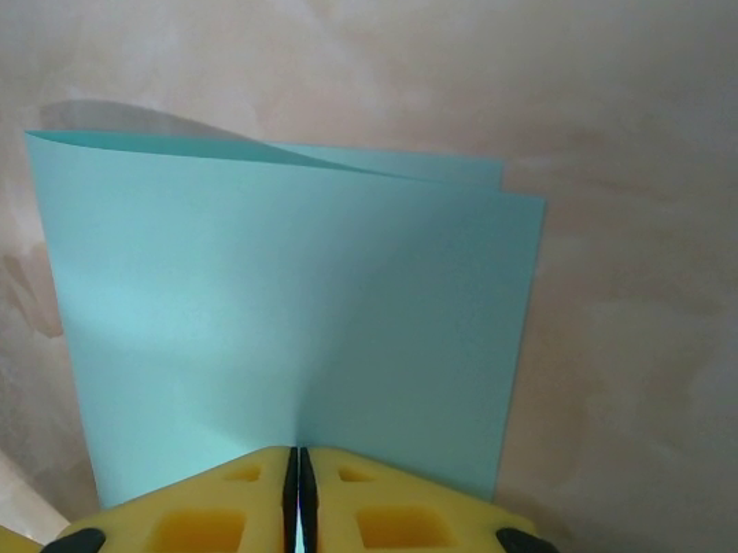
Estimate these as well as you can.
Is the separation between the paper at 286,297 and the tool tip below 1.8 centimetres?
No
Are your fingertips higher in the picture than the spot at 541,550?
Yes
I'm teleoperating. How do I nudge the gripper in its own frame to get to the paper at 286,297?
Left by 0.3 centimetres, up by 3.1 centimetres and forward by 0.6 centimetres
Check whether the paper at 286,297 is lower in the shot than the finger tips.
No
